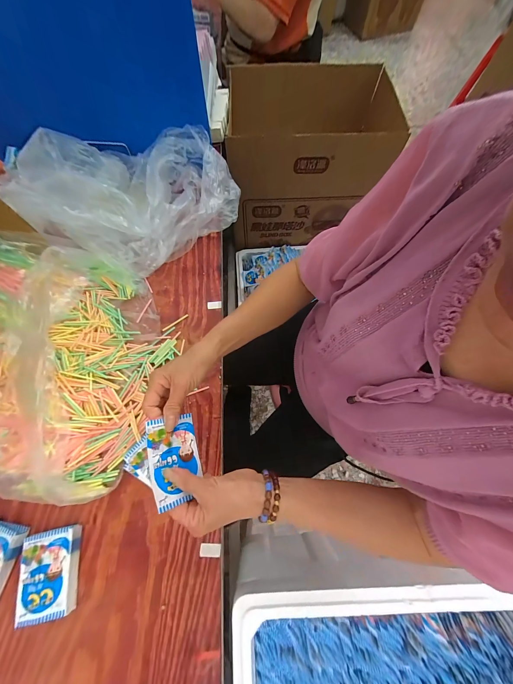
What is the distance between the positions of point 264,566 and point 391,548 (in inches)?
9.95

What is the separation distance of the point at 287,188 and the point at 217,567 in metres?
1.00

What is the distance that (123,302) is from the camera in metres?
0.52

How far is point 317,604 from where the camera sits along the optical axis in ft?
1.14

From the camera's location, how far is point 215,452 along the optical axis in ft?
1.42

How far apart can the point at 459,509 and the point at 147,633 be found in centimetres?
45.5

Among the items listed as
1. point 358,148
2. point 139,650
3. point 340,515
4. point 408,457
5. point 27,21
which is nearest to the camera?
point 408,457

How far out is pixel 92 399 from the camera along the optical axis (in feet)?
1.47

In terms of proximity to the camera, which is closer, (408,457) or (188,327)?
(408,457)

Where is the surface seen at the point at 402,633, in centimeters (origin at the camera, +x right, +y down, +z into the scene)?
(25.0, 50.1, 41.7)

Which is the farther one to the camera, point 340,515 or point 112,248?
point 112,248

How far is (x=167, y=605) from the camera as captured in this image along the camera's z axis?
36.1cm

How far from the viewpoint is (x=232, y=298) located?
110.5 cm

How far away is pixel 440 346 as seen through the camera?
187mm

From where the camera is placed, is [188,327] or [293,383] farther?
[293,383]

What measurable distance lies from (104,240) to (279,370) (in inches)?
19.98

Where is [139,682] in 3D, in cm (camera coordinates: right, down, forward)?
(-16.0, 46.8, 33.4)

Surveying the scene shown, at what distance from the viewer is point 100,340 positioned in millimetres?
492

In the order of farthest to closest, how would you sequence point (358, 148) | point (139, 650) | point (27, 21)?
point (358, 148) > point (27, 21) > point (139, 650)

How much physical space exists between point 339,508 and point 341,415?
110 mm

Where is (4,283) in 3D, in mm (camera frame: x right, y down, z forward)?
(-472, -109, 455)

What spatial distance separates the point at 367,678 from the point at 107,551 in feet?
1.57

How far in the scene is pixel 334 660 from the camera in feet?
1.34
